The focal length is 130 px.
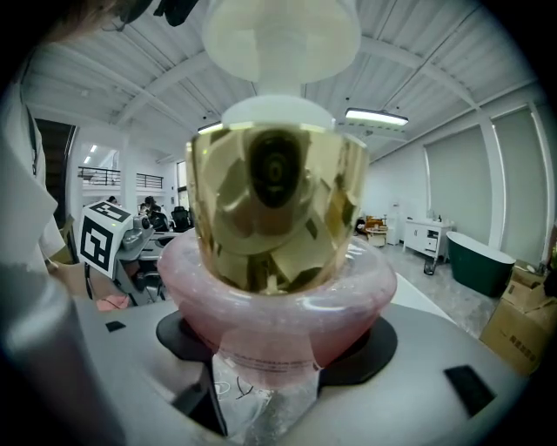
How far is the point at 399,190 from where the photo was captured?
2844mm

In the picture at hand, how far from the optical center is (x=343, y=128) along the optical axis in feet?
7.308

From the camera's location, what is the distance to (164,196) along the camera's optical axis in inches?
251.26

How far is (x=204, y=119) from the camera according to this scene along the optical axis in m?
1.793

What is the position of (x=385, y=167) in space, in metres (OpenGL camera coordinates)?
(3.349, 1.719, -3.296)

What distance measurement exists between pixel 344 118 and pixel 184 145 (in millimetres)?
3566

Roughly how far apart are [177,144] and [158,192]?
6.075 metres

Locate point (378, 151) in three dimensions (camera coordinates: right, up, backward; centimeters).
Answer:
(315.8, 225.9, -328.4)

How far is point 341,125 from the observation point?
87.50 inches

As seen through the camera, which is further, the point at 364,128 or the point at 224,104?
the point at 364,128

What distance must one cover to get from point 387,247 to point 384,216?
134.8 cm

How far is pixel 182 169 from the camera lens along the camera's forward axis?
674.7 cm

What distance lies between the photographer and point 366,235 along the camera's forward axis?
3.944 metres

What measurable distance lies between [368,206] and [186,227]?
20.686ft

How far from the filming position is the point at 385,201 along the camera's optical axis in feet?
11.329
